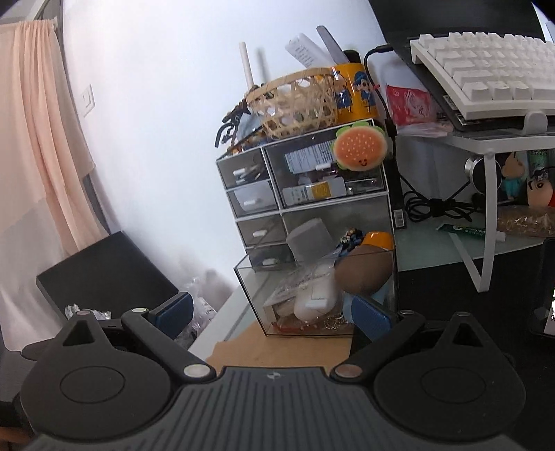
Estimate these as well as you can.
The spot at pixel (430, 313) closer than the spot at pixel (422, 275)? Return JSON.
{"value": true}
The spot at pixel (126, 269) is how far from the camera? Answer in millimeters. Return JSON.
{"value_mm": 658}
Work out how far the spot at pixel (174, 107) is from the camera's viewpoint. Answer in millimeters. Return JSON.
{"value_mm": 504}
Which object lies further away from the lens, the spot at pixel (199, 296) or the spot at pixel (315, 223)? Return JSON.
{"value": "spot at pixel (199, 296)"}
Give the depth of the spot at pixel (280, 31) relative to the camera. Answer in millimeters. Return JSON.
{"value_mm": 361}
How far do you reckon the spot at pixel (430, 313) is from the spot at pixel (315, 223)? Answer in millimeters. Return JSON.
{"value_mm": 169}
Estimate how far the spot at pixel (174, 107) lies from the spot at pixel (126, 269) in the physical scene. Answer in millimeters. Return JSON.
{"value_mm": 466}
